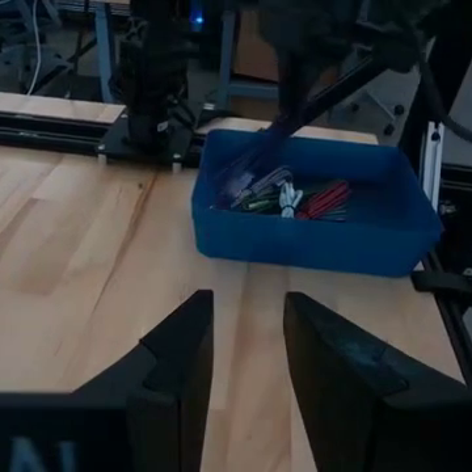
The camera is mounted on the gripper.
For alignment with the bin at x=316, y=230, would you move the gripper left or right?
Right.
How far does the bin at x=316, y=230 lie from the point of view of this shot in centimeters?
42cm.
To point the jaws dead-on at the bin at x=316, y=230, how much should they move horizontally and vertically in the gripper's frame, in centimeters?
Right by 9cm; down by 8cm.
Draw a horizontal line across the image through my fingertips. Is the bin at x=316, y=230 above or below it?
Above.
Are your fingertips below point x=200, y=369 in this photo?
No.
